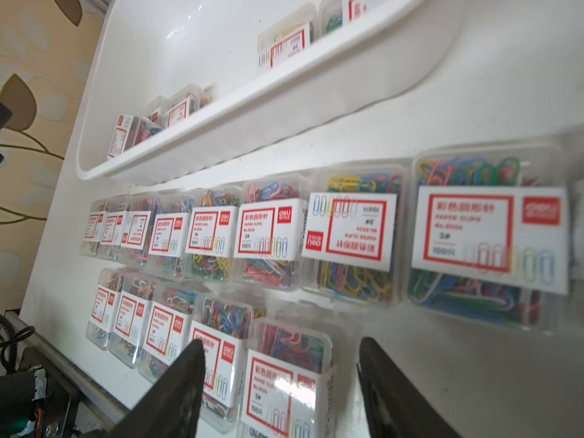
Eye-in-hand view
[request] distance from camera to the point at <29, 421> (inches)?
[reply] 11.2 inches from the camera.
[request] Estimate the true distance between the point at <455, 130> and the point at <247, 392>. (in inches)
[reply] I get 7.0 inches.
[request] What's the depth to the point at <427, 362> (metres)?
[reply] 0.120 metres or so.
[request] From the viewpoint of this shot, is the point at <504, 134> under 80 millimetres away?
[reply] No.
